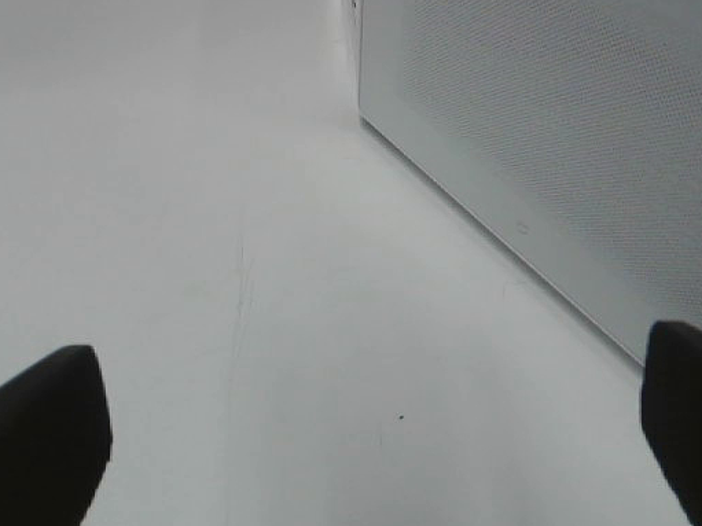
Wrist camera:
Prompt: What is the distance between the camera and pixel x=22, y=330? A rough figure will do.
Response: About 0.42 m.

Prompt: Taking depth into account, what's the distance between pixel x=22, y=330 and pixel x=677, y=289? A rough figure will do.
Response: About 0.37 m.

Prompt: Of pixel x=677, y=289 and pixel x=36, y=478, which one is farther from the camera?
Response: Pixel x=677, y=289.

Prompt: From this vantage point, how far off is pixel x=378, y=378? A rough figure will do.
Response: About 0.40 m.

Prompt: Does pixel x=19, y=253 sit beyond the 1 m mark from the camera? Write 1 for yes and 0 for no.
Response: 0

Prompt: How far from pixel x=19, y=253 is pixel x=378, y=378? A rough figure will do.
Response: About 0.25 m.

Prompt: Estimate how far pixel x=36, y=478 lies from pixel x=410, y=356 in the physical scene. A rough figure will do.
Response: About 0.32 m.

